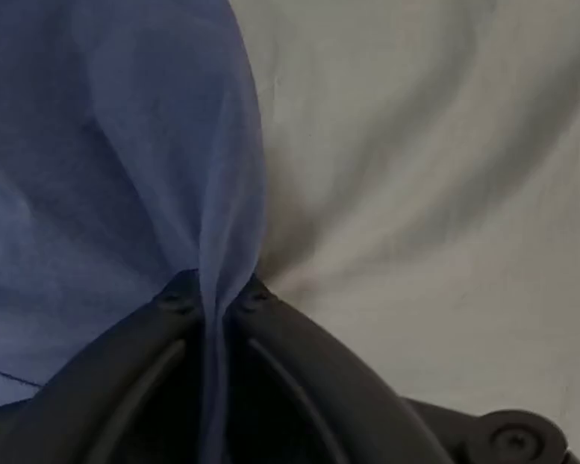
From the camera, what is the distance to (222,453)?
0.338 feet

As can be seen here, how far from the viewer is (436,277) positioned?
0.12m

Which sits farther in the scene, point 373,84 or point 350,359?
point 373,84

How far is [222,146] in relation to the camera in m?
0.11

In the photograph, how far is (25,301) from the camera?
0.373ft

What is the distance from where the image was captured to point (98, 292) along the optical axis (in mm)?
116

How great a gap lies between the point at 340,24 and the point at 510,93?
0.06m

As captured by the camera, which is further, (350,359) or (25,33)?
(25,33)

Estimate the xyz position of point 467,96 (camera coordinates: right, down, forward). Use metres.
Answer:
(0.058, -0.039, 0.125)

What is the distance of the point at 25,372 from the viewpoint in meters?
0.12

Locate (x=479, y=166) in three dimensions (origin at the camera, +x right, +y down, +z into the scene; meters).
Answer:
(0.059, -0.017, 0.125)

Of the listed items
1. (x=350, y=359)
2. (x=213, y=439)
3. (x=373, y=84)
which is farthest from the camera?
(x=373, y=84)

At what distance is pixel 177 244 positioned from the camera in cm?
11.7

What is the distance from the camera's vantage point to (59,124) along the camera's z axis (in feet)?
0.38

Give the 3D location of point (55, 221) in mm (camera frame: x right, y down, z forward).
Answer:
(-68, 0, 112)

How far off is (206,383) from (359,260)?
0.171ft

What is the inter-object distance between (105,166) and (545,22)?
0.16 m

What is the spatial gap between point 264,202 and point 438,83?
2.61 inches

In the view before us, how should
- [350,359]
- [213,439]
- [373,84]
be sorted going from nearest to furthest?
[350,359]
[213,439]
[373,84]

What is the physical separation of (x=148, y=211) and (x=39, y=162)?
0.123ft

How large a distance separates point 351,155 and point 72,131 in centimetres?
8.5

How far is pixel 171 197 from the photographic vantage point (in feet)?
0.38

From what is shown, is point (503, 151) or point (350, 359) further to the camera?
point (503, 151)
